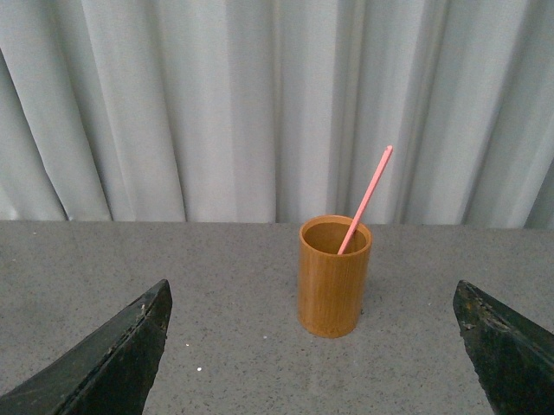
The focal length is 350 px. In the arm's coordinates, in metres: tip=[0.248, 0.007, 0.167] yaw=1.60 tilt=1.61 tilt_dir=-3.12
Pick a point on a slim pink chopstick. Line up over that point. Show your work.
Slim pink chopstick: at (387, 153)
Going straight down, the gripper lands: below the image
Gap right in the image ≈ 0.116 m
Gap up in the image ≈ 0.303 m
Image right, in the arm's axes = (cos(yaw), sin(yaw)) = (cos(1.60), sin(1.60)) = (-0.029, 1.000)
Image up, in the arm's axes = (-sin(yaw), cos(yaw)) = (-1.000, -0.029)
Move = gap right * image right + gap up * image up = 0.116 * (-0.029, 1.000) + 0.303 * (-1.000, -0.029) = (-0.306, 0.107) m
Target = tip + move = (0.248, 0.007) + (-0.306, 0.107) = (-0.058, 0.114) m
Distance to move = sqrt((-0.306)^2 + 0.107^2) = 0.324 m
Lined up already (within 0.02 m)? 0.324 >= 0.02, so no
